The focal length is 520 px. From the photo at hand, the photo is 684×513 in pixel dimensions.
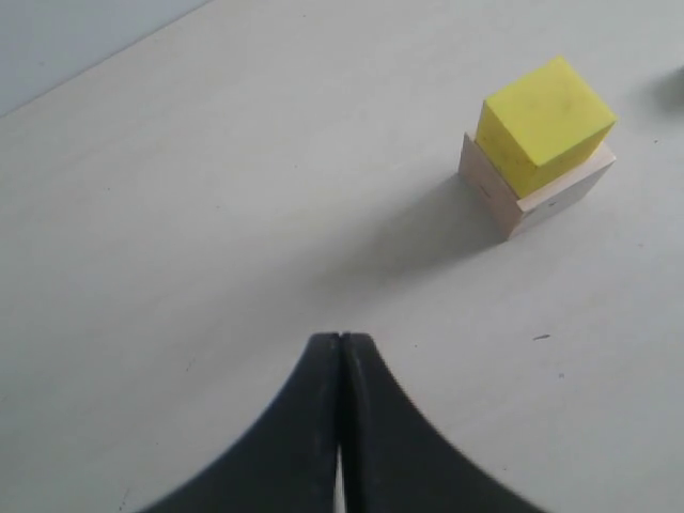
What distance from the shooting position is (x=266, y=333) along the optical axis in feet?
1.559

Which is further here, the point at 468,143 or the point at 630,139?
the point at 630,139

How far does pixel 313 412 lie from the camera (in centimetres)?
8.2

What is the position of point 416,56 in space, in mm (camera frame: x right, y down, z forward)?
(77, -178, 532)

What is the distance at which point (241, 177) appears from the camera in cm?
52.5

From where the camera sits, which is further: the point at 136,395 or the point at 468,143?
the point at 136,395

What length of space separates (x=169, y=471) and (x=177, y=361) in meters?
0.091

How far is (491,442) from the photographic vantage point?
1.382 ft

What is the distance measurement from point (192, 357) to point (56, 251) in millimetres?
187

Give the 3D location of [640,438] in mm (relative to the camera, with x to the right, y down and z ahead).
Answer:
(230, 157, 406)

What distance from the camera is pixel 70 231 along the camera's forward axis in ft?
1.766

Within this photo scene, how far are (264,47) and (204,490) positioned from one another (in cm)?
55.7

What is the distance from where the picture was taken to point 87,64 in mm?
586

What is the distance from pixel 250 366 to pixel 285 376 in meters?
0.034

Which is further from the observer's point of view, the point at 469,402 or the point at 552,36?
the point at 552,36

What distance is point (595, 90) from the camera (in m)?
0.491

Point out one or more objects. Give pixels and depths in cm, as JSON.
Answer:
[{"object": "yellow cube", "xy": [545, 121], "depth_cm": 34.3}, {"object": "large cube", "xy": [533, 191], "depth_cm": 39.0}]

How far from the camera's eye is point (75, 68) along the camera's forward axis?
58.4cm
